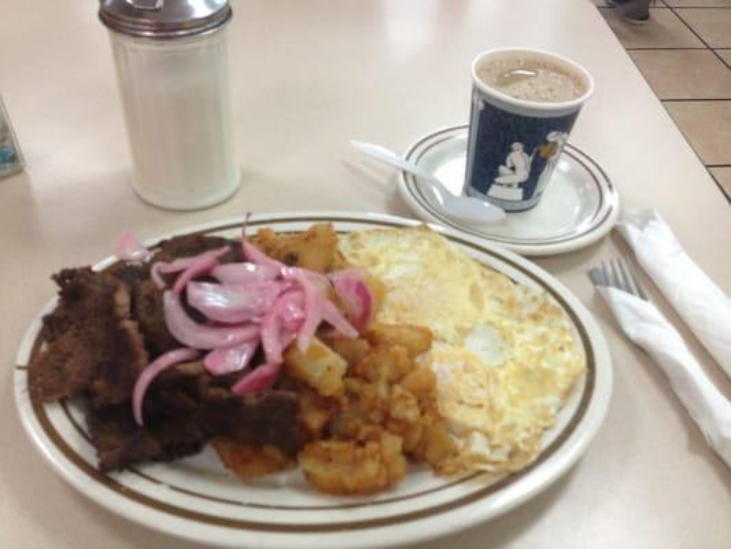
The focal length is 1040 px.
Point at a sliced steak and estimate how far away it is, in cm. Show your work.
Location: (89, 342)
Endpoints: (78, 393), (100, 273)
Size in pixels = sqrt((100 - 78)^2 + (393 - 273)^2) = 122 px
Physical size ≈ 6.1 cm
Depth = focal length * physical size / size in pixels = 1040 * 6.1 / 122 = 52.0 cm
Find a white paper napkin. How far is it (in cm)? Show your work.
Location: (675, 367)
Endpoints: (615, 288), (730, 465)
Size in pixels = sqrt((730 - 615)^2 + (465 - 288)^2) = 211 px
Physical size ≈ 11.9 cm
Depth = focal length * physical size / size in pixels = 1040 * 11.9 / 211 = 58.7 cm
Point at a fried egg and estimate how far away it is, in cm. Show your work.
Location: (476, 342)
Endpoints: (391, 229), (539, 449)
Size in pixels = sqrt((539 - 391)^2 + (449 - 229)^2) = 265 px
Physical size ≈ 14.6 cm
Depth = focal length * physical size / size in pixels = 1040 * 14.6 / 265 = 57.3 cm
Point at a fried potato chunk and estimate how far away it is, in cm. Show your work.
Location: (355, 463)
Endpoints: (302, 468), (403, 459)
Size in pixels = sqrt((403 - 302)^2 + (468 - 459)^2) = 101 px
Physical size ≈ 4.9 cm
Depth = focal length * physical size / size in pixels = 1040 * 4.9 / 101 = 50.5 cm
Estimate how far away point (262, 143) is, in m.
0.776
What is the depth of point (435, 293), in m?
0.596
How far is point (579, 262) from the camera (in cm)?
67.5
